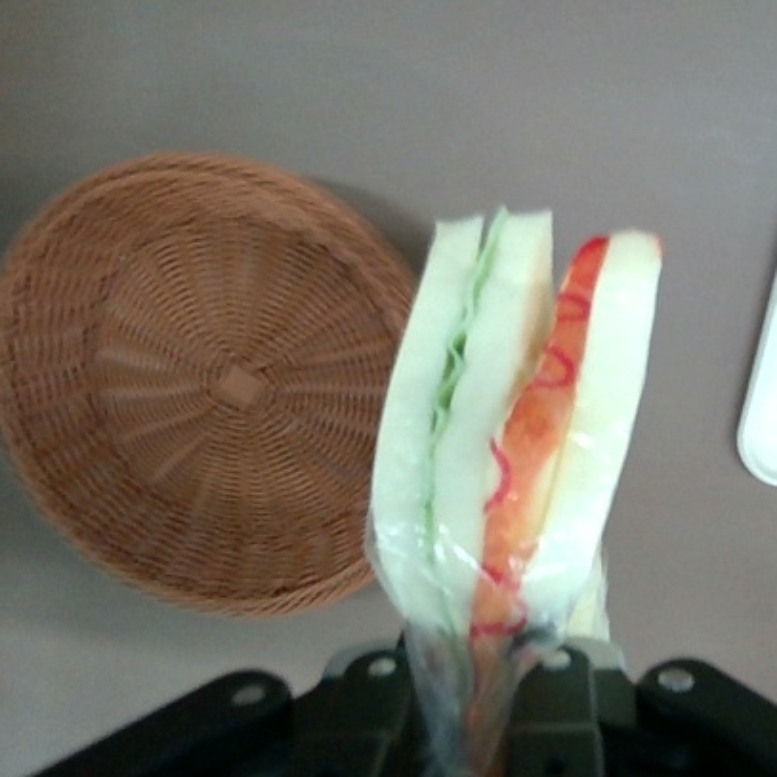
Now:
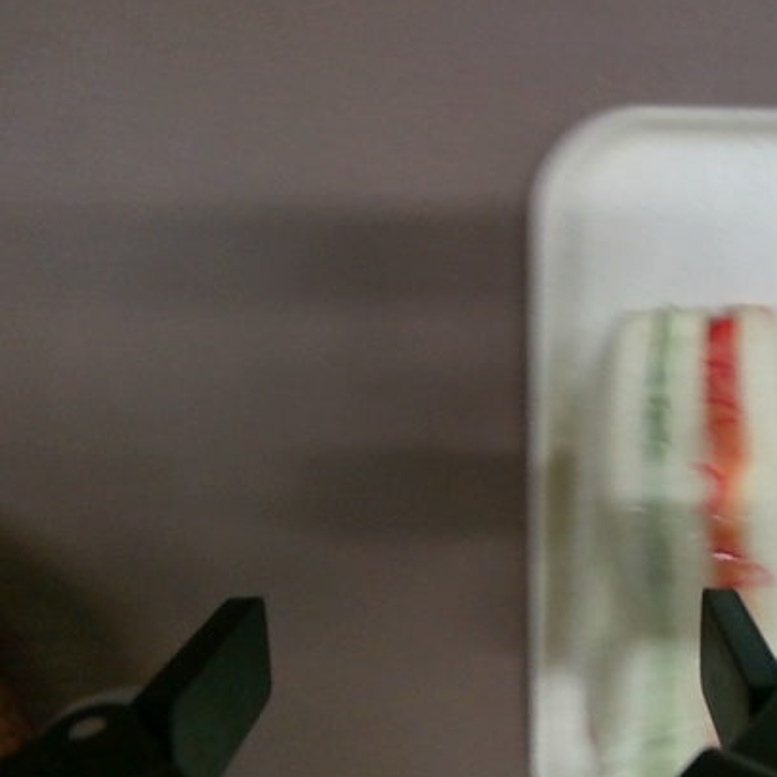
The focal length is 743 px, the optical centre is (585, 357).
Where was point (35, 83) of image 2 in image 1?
out of view
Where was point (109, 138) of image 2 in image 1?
[586, 30]
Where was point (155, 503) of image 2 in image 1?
hidden
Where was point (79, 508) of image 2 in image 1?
hidden
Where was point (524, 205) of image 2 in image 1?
out of view
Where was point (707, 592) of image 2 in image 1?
on the gripper
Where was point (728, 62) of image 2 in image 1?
out of view
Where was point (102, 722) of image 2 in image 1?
on the gripper
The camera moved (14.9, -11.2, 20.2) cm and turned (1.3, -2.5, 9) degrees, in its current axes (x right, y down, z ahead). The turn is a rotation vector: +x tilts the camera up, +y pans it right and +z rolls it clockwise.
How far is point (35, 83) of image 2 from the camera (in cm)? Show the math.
Match in image 1: out of view, so can't triangulate
Depth ≈ 24.3 cm
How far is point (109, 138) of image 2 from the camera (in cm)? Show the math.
Match in image 1: (586, 30)
Lens distortion: small
Corrected for the turn = (586, 30) rotated by (-1.3, 2.5, -9) degrees = (569, 51)
Disparity in x = 569 - 109 = 460 px
Pixels from centre = 569 - 585 = -16 px
Depth = (focal length * move right - pixels from centre * move ahead) / disparity = (743 * 14.9 - (-16) * 20.2) / 460 = (11070.7 - (-323.2)) / 460 = 11393.9 / 460 = 24.8 cm
